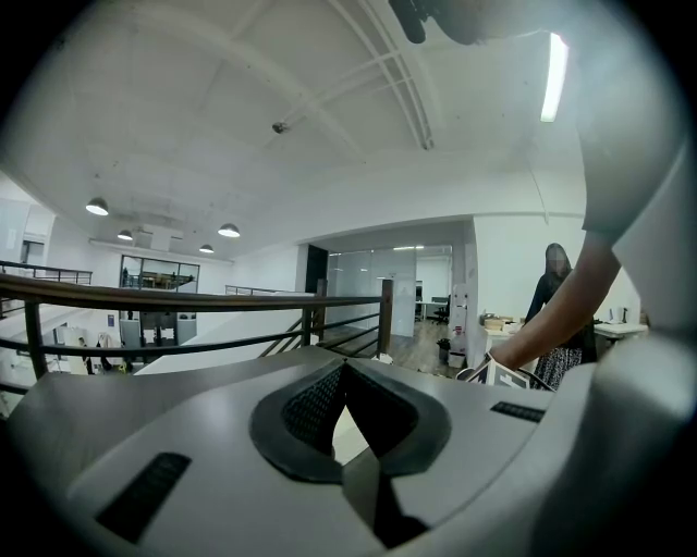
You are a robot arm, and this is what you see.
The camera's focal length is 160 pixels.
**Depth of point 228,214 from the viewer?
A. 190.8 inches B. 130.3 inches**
A. 190.8 inches

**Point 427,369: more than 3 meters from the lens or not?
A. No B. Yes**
A. No

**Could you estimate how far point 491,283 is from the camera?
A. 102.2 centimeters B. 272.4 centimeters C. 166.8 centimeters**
C. 166.8 centimeters

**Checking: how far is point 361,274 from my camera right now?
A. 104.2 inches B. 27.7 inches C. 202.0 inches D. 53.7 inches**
C. 202.0 inches

